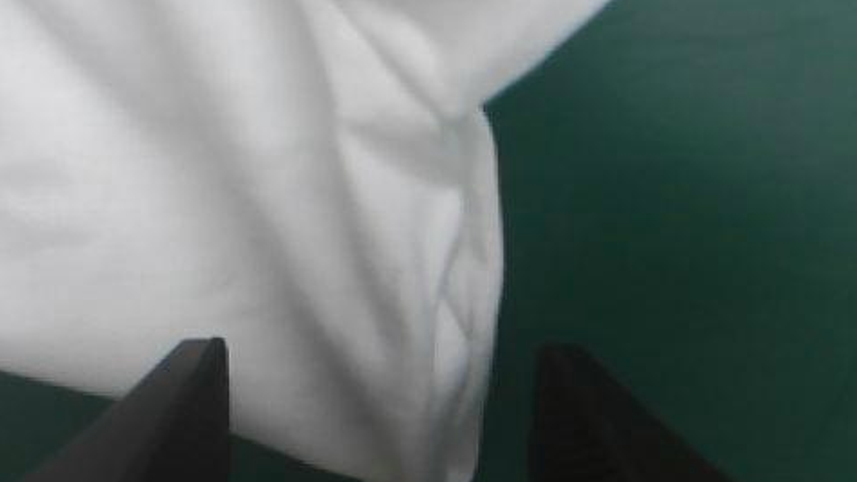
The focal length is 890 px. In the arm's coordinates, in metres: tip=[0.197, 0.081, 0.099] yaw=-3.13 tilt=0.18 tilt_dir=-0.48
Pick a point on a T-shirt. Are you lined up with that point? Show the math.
T-shirt: at (152, 49)
Going straight down, the gripper lands at: (389, 372)
Error right in the image ≈ -0.035 m
Error up in the image ≈ 0.045 m
Image right, in the arm's axes = (cos(yaw), sin(yaw)) = (cos(-3.13), sin(-3.13)) = (-1.000, -0.012)
Image up, in the arm's axes = (-sin(yaw), cos(yaw)) = (0.012, -1.000)
Move = error right × image right + error up × image up = -0.035 × (-1.000, -0.012) + 0.045 × (0.012, -1.000) = (0.036, -0.045) m
Goal = tip + move = (0.197, 0.081) + (0.036, -0.045) = (0.233, 0.036) m
Distance to move = √(0.036² + (-0.045)²) = 0.058 m
Lined up (within 0.02 m)? 0.058 ≥ 0.02, so no
